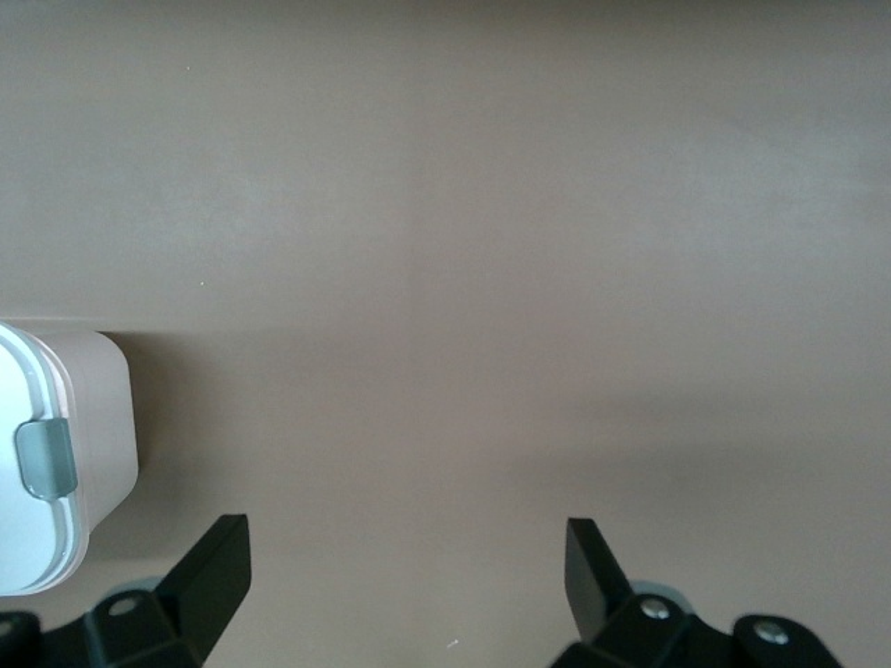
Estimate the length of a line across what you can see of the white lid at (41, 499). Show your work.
Actual size: about 19.9 cm
Edges: (41, 354), (41, 589)
Size in the image = 589 - 354 = 235 px
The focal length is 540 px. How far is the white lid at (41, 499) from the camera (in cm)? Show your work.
Depth = focal length * actual size / size in the image = 540 * 19.9 / 235 = 45.7 cm
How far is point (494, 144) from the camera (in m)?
0.559
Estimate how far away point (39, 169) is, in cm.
55.4
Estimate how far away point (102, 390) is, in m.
0.499
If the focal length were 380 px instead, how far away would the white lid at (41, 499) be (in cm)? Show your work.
Depth = focal length * actual size / size in the image = 380 * 19.9 / 235 = 32.2 cm
